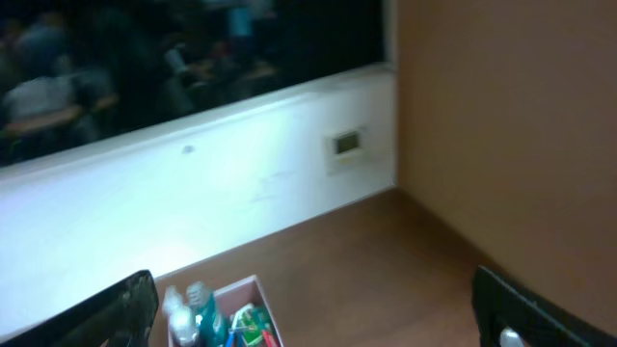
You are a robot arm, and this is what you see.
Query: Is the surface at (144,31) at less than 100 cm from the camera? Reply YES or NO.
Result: YES
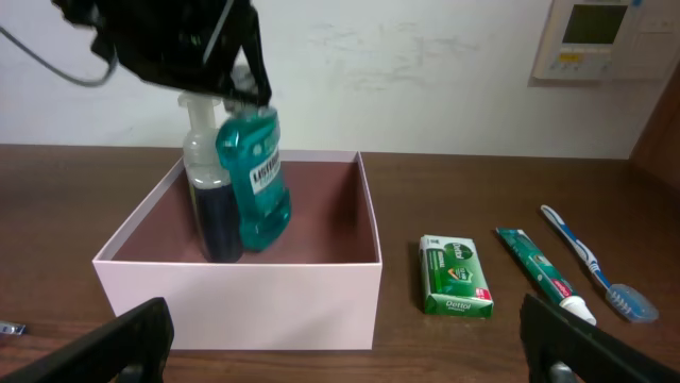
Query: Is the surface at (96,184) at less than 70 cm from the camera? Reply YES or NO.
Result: YES
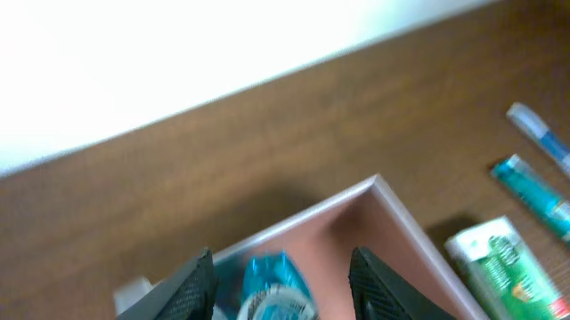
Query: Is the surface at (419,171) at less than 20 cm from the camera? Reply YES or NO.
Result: NO
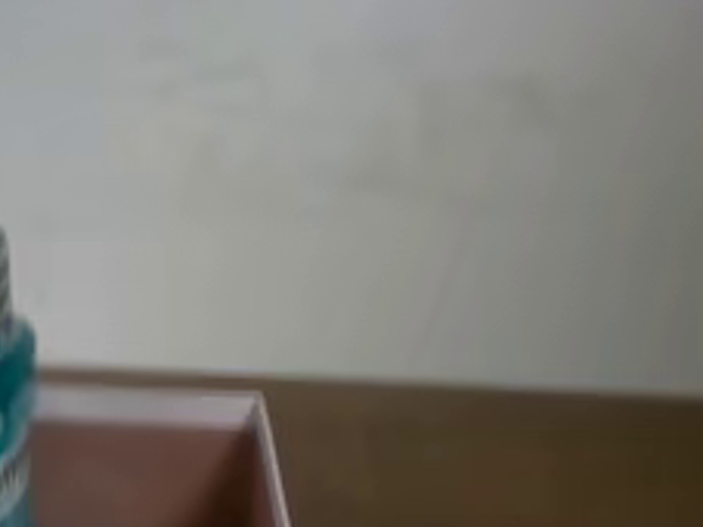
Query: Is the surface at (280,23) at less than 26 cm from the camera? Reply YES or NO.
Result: NO
